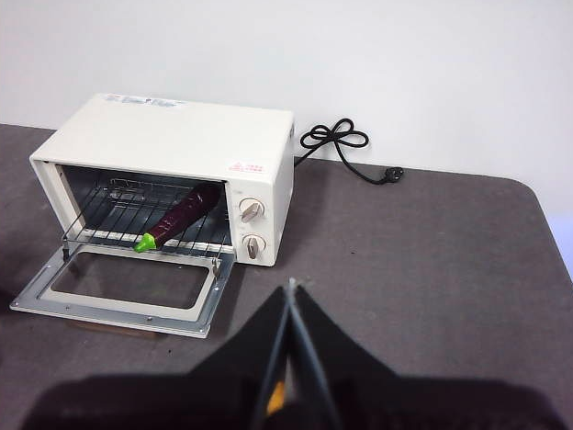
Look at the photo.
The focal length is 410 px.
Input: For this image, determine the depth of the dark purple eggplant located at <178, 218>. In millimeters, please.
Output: approximately 639 mm
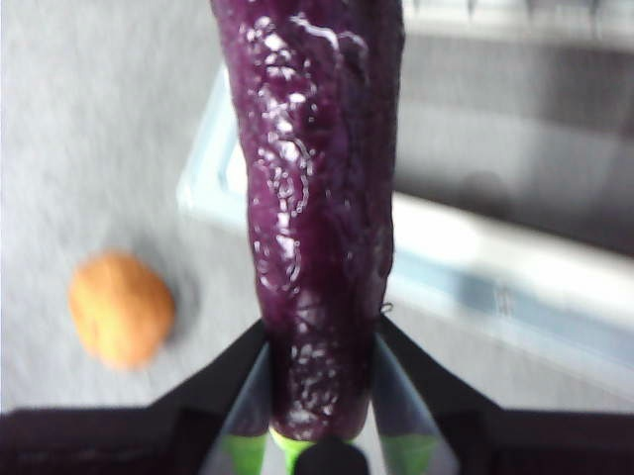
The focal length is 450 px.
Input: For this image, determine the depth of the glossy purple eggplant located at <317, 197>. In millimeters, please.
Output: approximately 96 mm
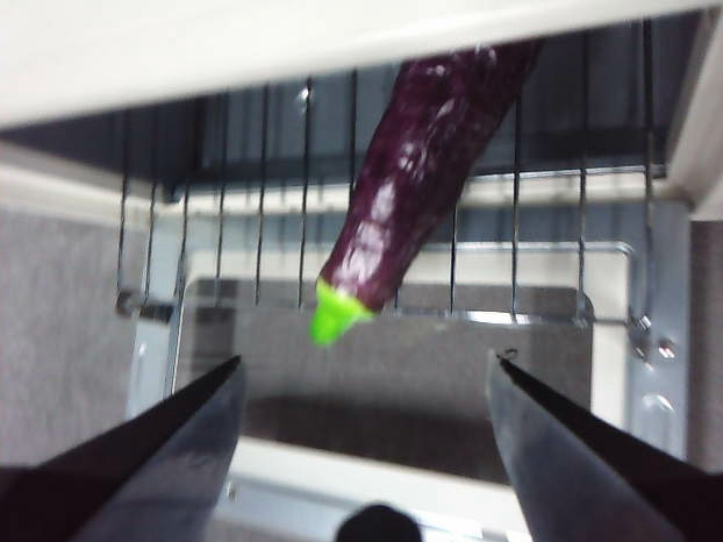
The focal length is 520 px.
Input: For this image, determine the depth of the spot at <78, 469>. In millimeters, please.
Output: approximately 77 mm
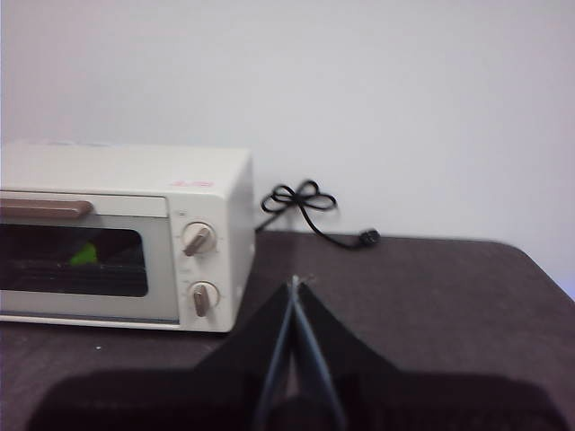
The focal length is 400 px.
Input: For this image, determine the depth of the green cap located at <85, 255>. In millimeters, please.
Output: approximately 462 mm
